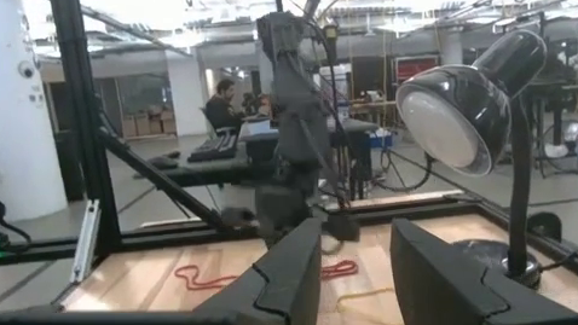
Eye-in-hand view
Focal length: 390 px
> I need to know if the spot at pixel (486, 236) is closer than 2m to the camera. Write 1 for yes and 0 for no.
1
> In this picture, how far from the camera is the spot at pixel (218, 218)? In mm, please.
778mm.
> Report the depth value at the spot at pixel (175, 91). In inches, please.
That's 176.7in.
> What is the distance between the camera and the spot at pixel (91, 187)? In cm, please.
73.9cm.
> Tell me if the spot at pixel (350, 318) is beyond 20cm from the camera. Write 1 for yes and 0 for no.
1
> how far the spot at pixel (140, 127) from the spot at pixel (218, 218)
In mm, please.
Estimated: 4056mm.
